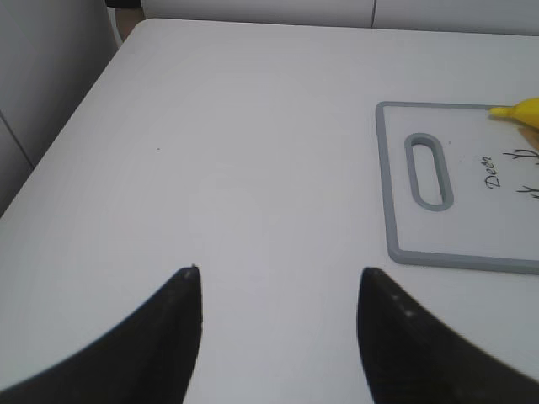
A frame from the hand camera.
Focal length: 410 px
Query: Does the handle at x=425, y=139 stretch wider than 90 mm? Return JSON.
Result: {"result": false}
